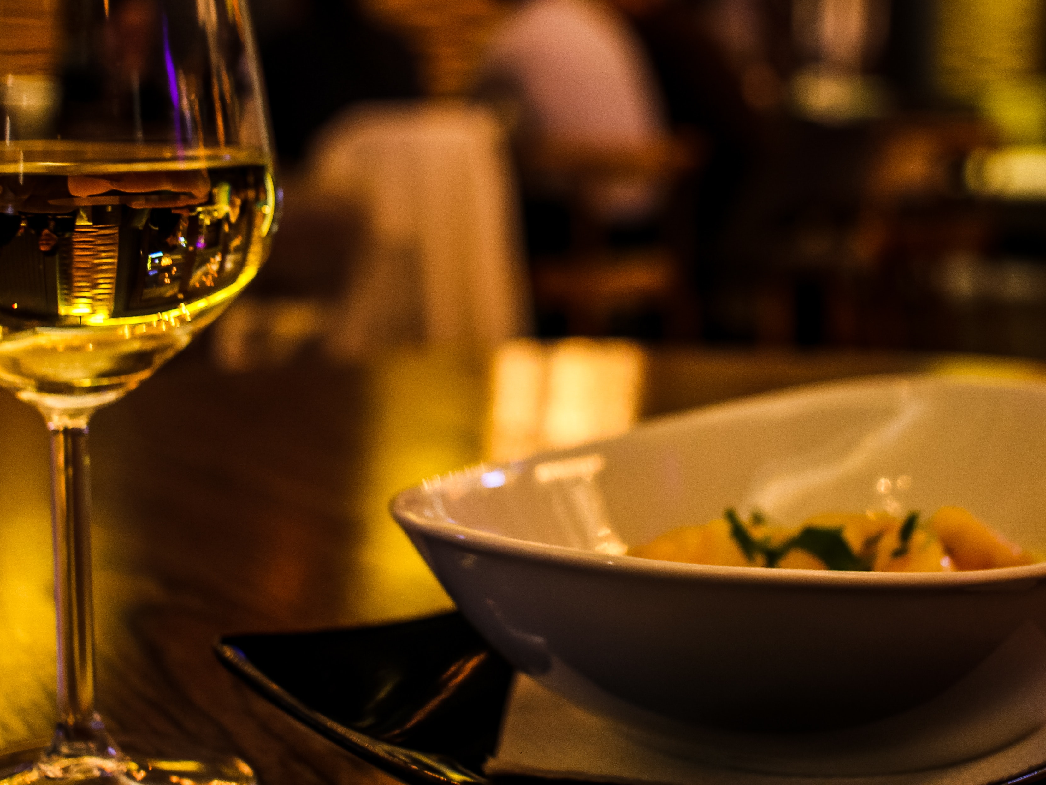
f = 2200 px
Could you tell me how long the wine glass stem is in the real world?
71 millimeters
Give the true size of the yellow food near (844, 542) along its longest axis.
89 millimeters
